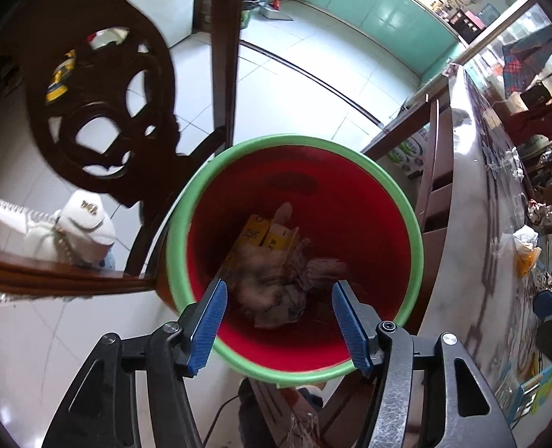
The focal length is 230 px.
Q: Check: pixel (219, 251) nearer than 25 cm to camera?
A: no
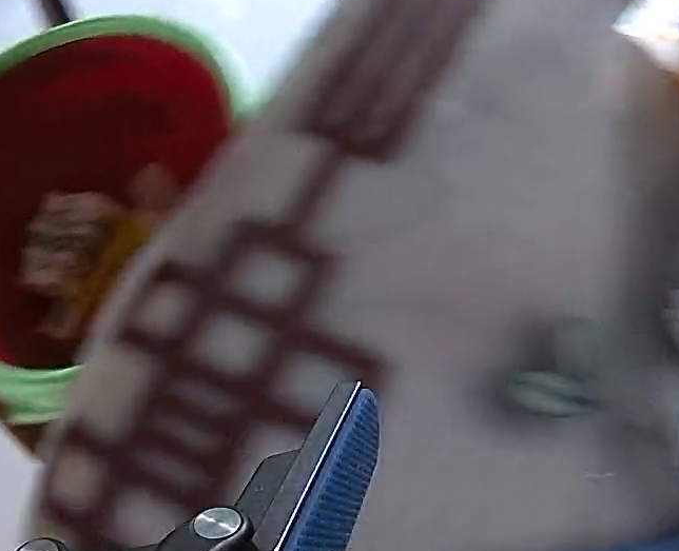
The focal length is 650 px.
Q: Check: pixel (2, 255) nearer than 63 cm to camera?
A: yes
